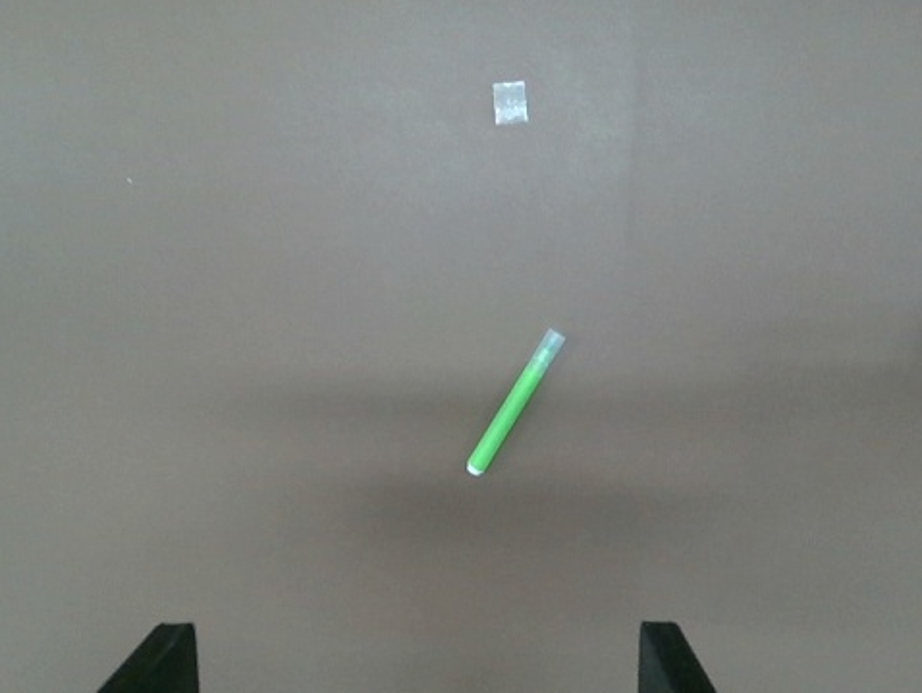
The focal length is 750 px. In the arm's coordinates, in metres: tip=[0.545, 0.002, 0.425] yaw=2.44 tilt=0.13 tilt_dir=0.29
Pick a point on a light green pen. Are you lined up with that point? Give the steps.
Light green pen: pixel (488, 444)
Spot straight below the gripper: (492, 328)
Error right in the picture ≈ -0.003 m
Error up in the picture ≈ -0.091 m
Picture right, in the arm's axes = (cos(yaw), sin(yaw)) = (cos(2.44), sin(2.44)) = (-0.764, 0.645)
Picture up, in the arm's axes = (-sin(yaw), cos(yaw)) = (-0.645, -0.764)
Move = error right × picture right + error up × picture up = -0.003 × (-0.764, 0.645) + (-0.091) × (-0.645, -0.764) = (0.061, 0.068) m
Goal = tip + move = (0.545, 0.002) + (0.061, 0.068) = (0.606, 0.070) m
Length of the move = √(0.061² + 0.068²) = 0.091 m
Lined up (within 0.02 m)? 0.091 ≥ 0.02, so no
